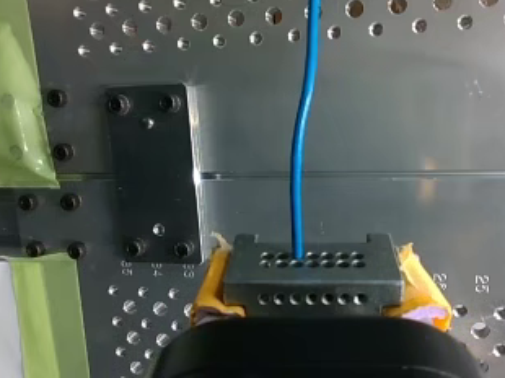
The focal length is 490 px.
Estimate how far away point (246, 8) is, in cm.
24.5
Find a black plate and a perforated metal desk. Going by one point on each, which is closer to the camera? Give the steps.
Black plate: pixel (152, 175), depth ~ 27.2 cm
Perforated metal desk: pixel (484, 109), depth ~ 22.9 cm
Compare the depths: 22.9 < 27.2
Closer: perforated metal desk
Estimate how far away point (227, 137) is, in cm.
26.2
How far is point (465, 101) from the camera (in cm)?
23.1
